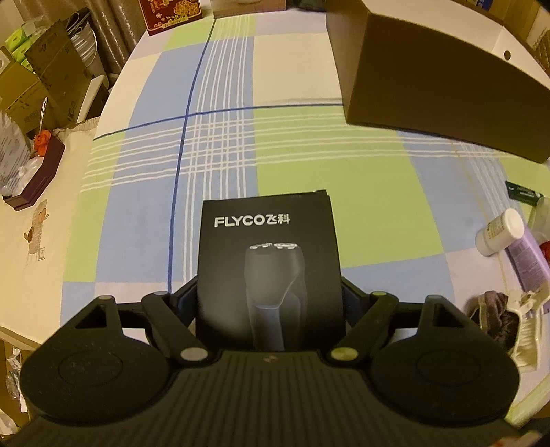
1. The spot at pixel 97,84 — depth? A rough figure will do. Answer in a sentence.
Its depth is about 88 cm.
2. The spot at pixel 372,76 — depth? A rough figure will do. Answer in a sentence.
Its depth is about 18 cm.
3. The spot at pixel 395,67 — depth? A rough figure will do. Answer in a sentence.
Its depth is about 16 cm.
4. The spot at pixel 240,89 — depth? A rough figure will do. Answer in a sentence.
Its depth is about 26 cm.
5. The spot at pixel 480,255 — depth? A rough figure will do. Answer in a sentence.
Its depth is about 17 cm.
